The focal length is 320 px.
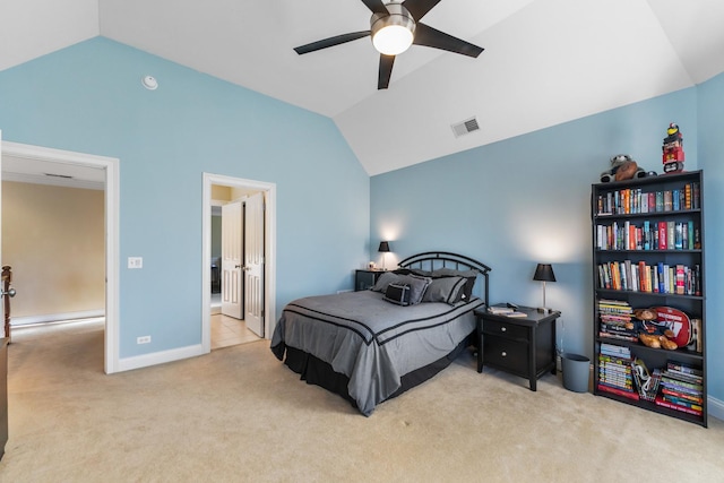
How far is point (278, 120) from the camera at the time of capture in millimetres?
4453

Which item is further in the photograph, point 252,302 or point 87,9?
point 252,302

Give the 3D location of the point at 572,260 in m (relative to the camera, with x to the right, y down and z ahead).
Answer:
(2.18, 0.20, 3.28)

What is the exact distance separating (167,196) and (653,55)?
477 centimetres

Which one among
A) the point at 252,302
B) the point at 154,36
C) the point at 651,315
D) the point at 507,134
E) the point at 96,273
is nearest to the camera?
the point at 651,315

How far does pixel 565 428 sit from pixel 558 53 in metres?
3.11

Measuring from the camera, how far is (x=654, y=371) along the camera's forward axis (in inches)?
104

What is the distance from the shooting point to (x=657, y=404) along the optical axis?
99.4 inches

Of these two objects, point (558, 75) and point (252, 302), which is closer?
point (558, 75)

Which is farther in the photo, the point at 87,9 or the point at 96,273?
the point at 96,273

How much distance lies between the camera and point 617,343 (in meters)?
2.71

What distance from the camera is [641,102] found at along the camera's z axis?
9.41 feet

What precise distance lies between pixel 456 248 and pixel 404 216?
3.44 feet

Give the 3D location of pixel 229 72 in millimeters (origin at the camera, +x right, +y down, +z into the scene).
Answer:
(-1583, -2007, 3783)

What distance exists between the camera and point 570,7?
8.23 ft

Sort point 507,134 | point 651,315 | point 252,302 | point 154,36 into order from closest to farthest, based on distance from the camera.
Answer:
point 651,315
point 154,36
point 507,134
point 252,302

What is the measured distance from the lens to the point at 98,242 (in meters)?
5.91

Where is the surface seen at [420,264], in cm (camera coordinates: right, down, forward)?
(89, 35, 485)

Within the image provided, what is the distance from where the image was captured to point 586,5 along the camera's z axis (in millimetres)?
2453

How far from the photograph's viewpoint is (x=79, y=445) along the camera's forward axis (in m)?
2.09

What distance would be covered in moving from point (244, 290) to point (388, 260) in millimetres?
2441

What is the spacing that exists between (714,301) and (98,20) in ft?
19.1

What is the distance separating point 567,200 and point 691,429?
207cm
